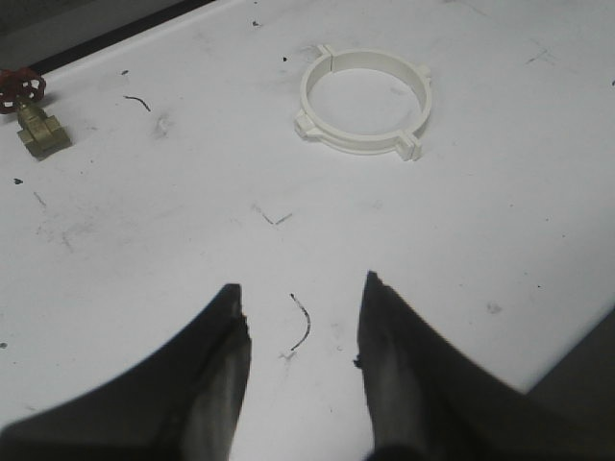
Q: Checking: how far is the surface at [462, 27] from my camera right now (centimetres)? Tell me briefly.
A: The surface at [462, 27] sits 51.6 cm from the camera.
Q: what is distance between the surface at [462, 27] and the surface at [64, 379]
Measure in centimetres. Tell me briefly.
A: The surface at [462, 27] and the surface at [64, 379] are 49.7 cm apart.
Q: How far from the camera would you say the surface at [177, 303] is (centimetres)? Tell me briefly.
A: The surface at [177, 303] sits 35.1 cm from the camera.
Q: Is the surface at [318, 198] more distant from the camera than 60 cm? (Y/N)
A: N
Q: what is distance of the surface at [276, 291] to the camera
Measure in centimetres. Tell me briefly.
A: The z-distance from the camera to the surface at [276, 291] is 35.6 cm.
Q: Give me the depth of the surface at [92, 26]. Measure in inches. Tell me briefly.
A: The surface at [92, 26] lies at roughly 19.0 in from the camera.
